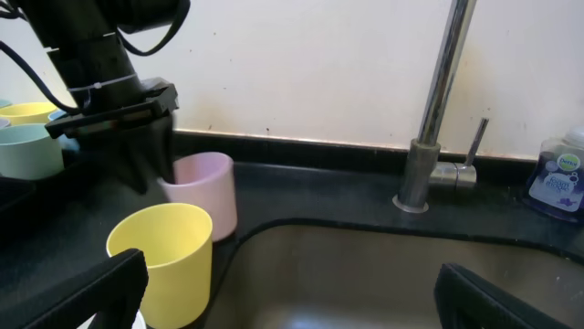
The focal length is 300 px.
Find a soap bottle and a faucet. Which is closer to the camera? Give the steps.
Soap bottle: pixel (555, 178), depth ≈ 40.4 cm
Faucet: pixel (442, 82), depth ≈ 34.9 cm
Depths: 34.9 < 40.4
Closer to the camera: faucet
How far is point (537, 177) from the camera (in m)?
0.424
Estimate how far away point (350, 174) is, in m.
0.490
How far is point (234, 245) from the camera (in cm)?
33.3
